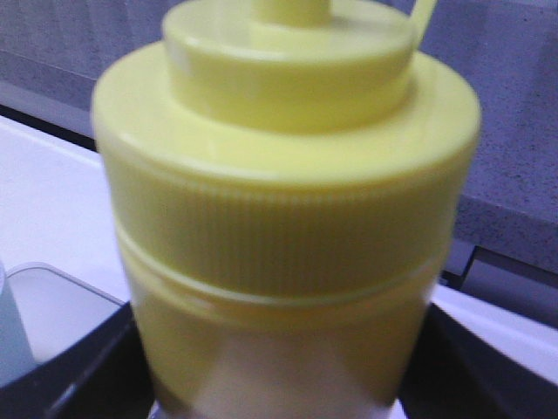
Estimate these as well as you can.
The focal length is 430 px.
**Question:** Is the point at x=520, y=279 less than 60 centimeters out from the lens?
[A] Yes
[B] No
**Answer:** [A] Yes

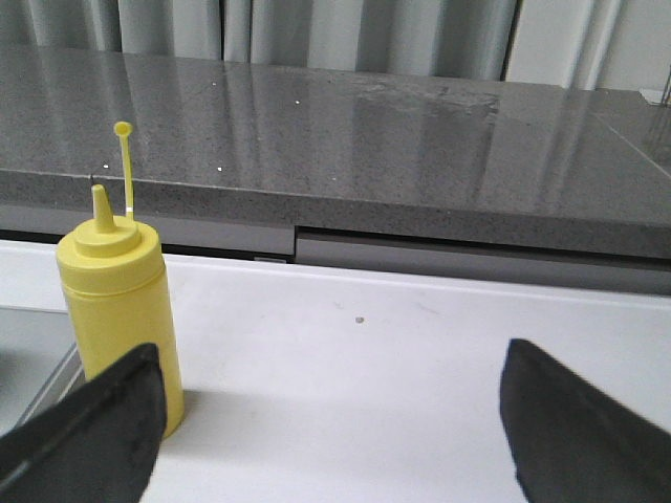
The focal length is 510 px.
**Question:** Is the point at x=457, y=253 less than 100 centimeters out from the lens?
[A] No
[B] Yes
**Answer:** [B] Yes

